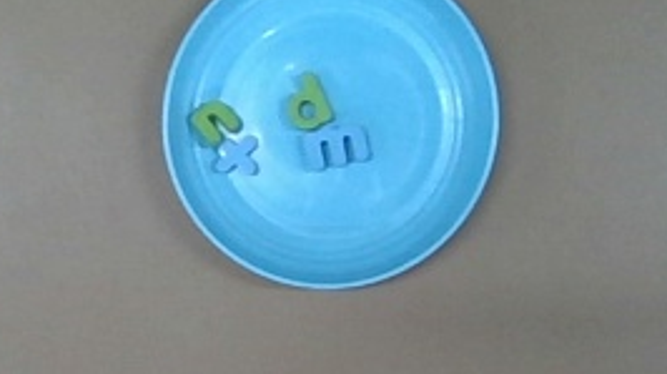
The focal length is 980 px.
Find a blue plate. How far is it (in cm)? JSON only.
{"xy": [334, 91], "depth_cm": 59.5}
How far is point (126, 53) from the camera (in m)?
0.605
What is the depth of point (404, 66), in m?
0.589
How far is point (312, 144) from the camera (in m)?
0.598
